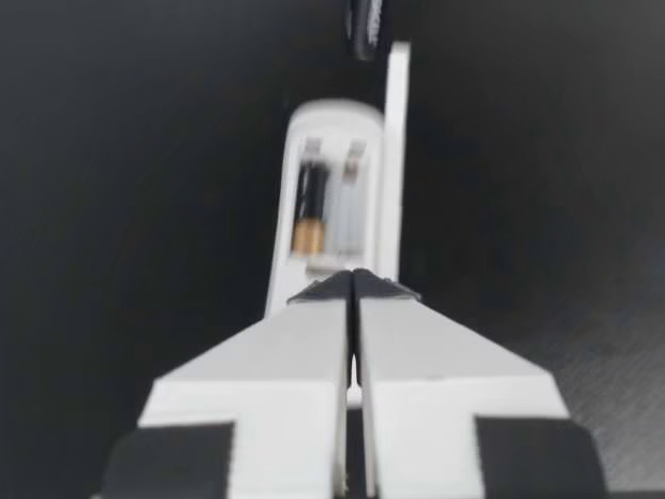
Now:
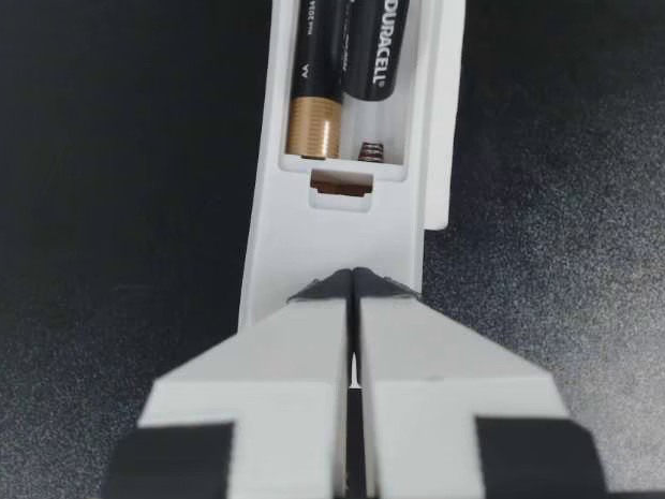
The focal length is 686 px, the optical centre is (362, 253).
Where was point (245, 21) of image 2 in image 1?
[263, 184]
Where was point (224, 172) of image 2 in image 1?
[248, 274]
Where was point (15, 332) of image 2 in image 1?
[100, 382]
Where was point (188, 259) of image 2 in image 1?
[222, 330]
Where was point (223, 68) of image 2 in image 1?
[249, 211]
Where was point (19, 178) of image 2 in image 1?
[112, 280]
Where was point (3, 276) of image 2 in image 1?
[95, 344]
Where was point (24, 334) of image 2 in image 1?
[106, 383]
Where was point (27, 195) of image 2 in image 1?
[116, 291]
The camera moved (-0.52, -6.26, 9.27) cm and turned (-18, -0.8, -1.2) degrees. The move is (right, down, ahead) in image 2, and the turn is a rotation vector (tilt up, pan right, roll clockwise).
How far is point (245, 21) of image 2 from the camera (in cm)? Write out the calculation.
Match in image 1: (263, 184)
Lens distortion: small
With the camera's turn undone = (263, 184) rotated by (18, 0.8, 1.2) degrees = (269, -51)
Shift in y = -51 − 21 = -72 px
Pixels from centre = -51 − 253 = -304 px
Depth = (focal length × move down − pixels from centre × move ahead) / shift = (686 × (-6.26) − (-304) × 9.27) / (-72) = (-4294.36 − (-2818.08)) / (-72) = -1476.28 / (-72) = 20.5 cm
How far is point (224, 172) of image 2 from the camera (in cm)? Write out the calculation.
Match in image 1: (248, 274)
Lens distortion: small
With the camera's turn undone = (248, 274) rotated by (18, 0.8, 1.2) degrees = (255, 51)
Shift in y = 51 − 172 = -121 px
Pixels from centre = 51 − 253 = -202 px
Depth = (focal length × move down − pixels from centre × move ahead) / shift = (686 × (-6.26) − (-202) × 9.27) / (-121) = (-4294.36 − (-1872.54)) / (-121) = -2421.82 / (-121) = 20.0 cm
